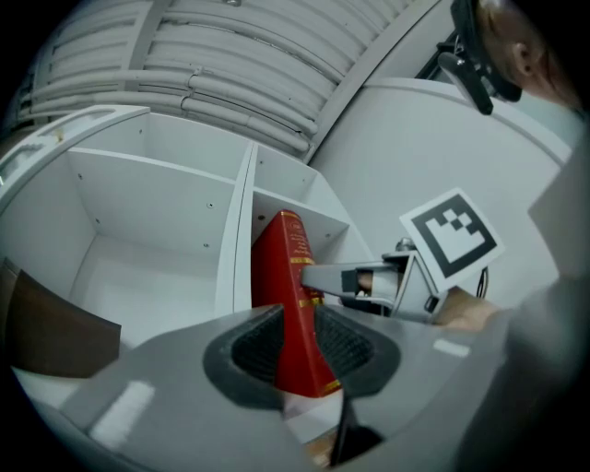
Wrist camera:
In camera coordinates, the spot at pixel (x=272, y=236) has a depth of twenty-four centimetres.
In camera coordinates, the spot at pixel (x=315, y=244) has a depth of thirty-nine centimetres.
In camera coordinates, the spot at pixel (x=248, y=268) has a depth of fourteen centimetres.
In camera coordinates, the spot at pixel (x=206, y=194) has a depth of twenty-one centimetres.
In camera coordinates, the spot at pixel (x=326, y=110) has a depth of one hundred two centimetres.
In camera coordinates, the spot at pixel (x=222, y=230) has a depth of twenty-eight centimetres.
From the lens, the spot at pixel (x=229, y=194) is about twenty-two centimetres away.
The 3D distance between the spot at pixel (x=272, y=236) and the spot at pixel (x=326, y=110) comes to one hundred forty-four centimetres.
